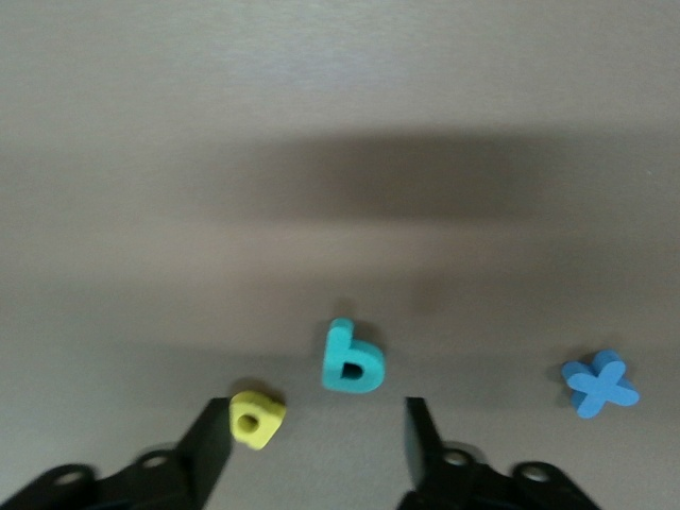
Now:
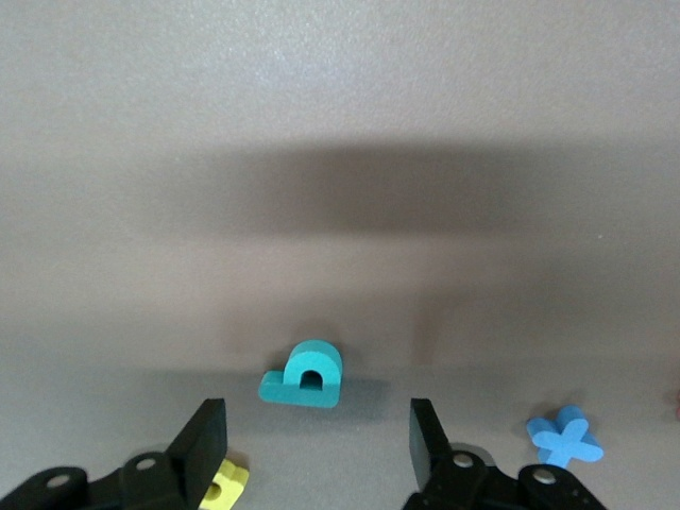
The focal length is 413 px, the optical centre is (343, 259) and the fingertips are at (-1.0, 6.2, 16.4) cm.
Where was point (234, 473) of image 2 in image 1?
[271, 408]
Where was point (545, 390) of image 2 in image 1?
[582, 334]
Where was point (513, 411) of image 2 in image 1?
[548, 355]
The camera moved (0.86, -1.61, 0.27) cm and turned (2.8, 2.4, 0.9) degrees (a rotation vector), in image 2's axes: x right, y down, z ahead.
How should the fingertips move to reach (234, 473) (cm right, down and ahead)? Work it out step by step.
In image 1: (271, 408)
Lens distortion: small
Corrected for the turn = (271, 408) rotated by (-2.8, -2.4, -0.9) degrees = (254, 434)
Shift in y = 434 - 473 = -39 px
Pixels from centre = 434 - 259 = 175 px
Depth = (focal length * move down - pixels from centre * move ahead) / shift = (413 * (-1.61) - 175 * 0.27) / (-39) = (-664.93 - 47.25) / (-39) = -712.18 / (-39) = 18.3 cm
Right of the camera = (x - centre x) * depth / focal length = (234 - 343) * 18.3 / 413 = -4.8 cm
Down from the camera = (y - centre y) * depth / focal length = (473 - 259) * 18.3 / 413 = 9.5 cm
From the fingertips = (right, down, depth) - fingertips = (-4.8, 9.5, 18.3) - (-1.0, 6.2, 16.4) = (-3.8, 3.3, 1.9) cm
Between the fingers? no
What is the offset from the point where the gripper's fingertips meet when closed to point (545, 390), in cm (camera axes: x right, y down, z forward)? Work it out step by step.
In image 1: (582, 334)
Lens distortion: small
Corrected for the turn = (582, 334) rotated by (-2.8, -2.4, -0.9) degrees = (563, 349)
Shift in y = 349 - 390 = -41 px
Pixels from centre = 349 - 259 = 90 px
Depth = (focal length * move down - pixels from centre * move ahead) / shift = (413 * (-1.61) - 90 * 0.27) / (-41) = (-664.93 - 24.3) / (-41) = -689.23 / (-41) = 16.8 cm
Right of the camera = (x - centre x) * depth / focal length = (545 - 343) * 16.8 / 413 = 8.2 cm
Down from the camera = (y - centre y) * depth / focal length = (390 - 259) * 16.8 / 413 = 5.3 cm
From the fingertips = (right, down, depth) - fingertips = (8.2, 5.3, 16.8) - (-1.0, 6.2, 16.4) = (9.2, -0.9, 0.4) cm
Between the fingers? no
